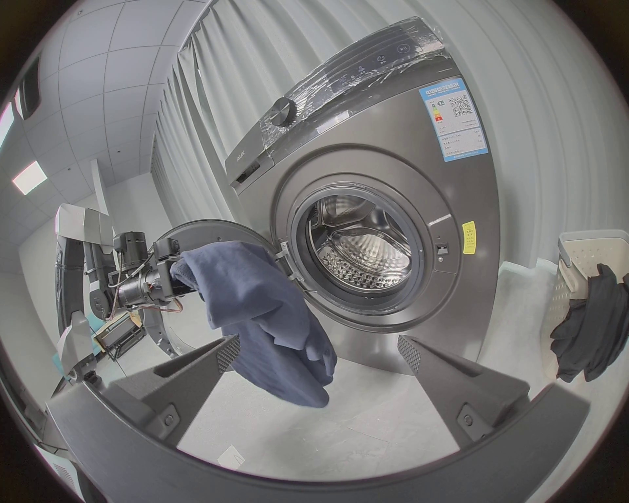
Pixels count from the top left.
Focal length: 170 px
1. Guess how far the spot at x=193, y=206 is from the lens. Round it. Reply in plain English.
The spot at x=193, y=206 sits about 67 inches away.
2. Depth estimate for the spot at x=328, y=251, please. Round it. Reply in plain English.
29 inches from the camera.
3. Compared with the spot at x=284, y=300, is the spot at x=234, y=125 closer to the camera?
no
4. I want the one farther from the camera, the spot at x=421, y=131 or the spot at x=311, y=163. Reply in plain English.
That would be the spot at x=311, y=163.
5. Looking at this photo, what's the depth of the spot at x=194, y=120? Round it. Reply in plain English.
Depth: 41 inches.
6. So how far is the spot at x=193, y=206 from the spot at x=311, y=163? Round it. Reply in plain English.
It comes to 79 inches.
